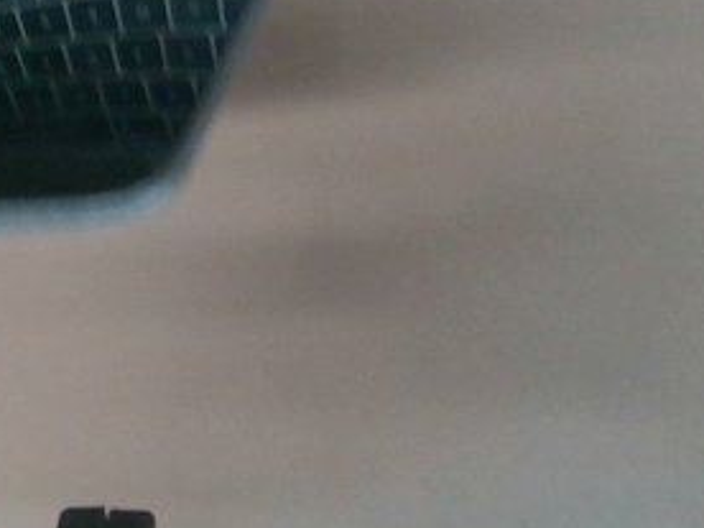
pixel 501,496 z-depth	40.4 cm
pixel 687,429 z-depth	37.9 cm
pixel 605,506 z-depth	40.0 cm
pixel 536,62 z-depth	31.7 cm
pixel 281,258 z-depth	36.1 cm
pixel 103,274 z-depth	37.2 cm
